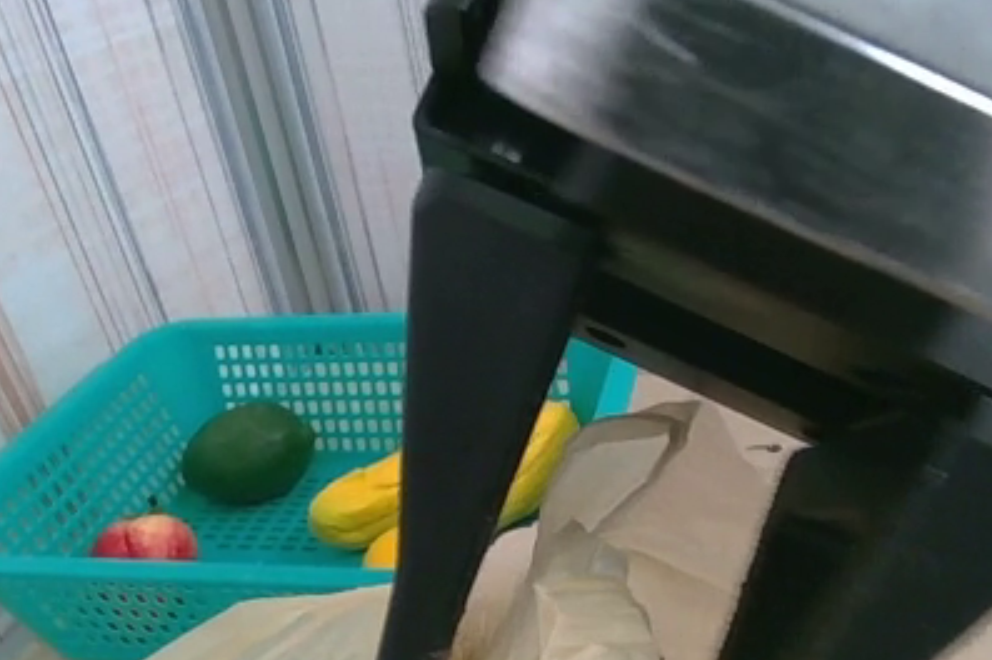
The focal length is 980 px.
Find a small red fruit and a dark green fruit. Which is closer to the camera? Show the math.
Small red fruit: at (161, 538), depth ~ 56.2 cm
Dark green fruit: at (251, 456), depth ~ 62.9 cm
Compare the depths: 56.2 < 62.9
Answer: small red fruit
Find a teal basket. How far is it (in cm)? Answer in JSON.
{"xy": [93, 463], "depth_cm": 60.6}
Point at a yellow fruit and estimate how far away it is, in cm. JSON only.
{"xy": [356, 508], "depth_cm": 57.6}
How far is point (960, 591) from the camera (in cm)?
10.9
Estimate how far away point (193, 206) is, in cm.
74.7
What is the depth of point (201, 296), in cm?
76.3
